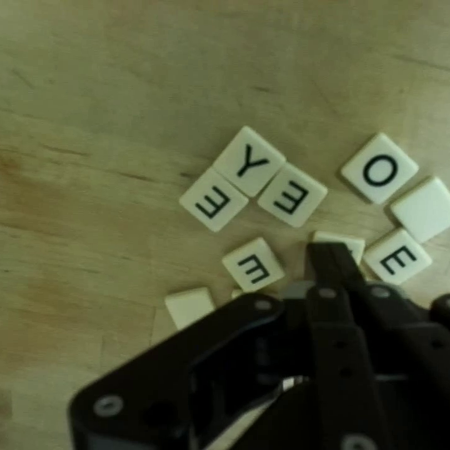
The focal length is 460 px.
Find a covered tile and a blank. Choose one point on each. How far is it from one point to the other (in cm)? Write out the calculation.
Covered tile: at (352, 241), depth ≈ 17.1 cm
Blank: at (427, 210), depth ≈ 16.2 cm
Gap in the image plane ≈ 2.7 cm
Depth gap = 17.1 - 16.2 = 0.9 cm
Straight-line distance = sqrt(gap in the image plane^2 + depth gap^2) = sqrt(2.7^2 + 0.9^2) = 2.8 cm
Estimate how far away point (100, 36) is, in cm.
14.7
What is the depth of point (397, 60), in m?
0.142
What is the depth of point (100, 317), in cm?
20.0
